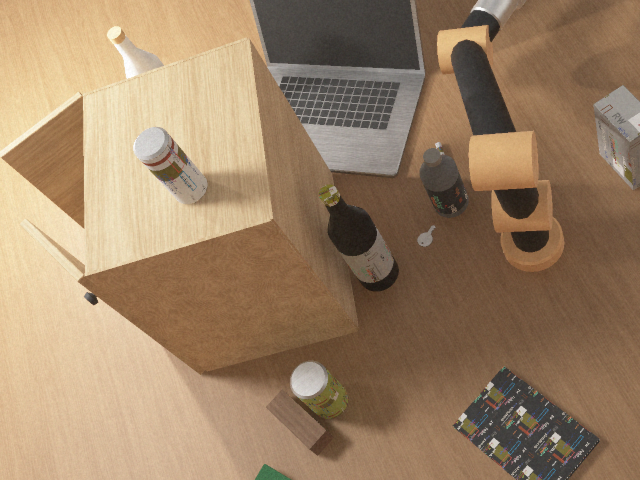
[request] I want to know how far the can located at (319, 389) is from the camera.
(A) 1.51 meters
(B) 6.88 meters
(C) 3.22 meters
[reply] A
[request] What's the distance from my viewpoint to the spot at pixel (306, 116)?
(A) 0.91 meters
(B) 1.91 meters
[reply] B
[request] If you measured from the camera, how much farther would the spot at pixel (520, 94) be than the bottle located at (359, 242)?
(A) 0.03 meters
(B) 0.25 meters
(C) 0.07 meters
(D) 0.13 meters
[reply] B
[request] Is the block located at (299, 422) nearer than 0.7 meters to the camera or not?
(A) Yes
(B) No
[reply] B
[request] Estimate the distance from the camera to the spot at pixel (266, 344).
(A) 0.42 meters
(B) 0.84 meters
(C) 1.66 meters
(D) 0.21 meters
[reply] C
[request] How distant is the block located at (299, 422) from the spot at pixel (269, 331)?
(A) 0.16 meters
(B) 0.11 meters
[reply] A
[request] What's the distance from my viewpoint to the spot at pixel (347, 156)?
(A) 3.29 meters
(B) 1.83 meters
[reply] B
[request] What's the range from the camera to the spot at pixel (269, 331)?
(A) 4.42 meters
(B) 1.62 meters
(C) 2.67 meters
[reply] B
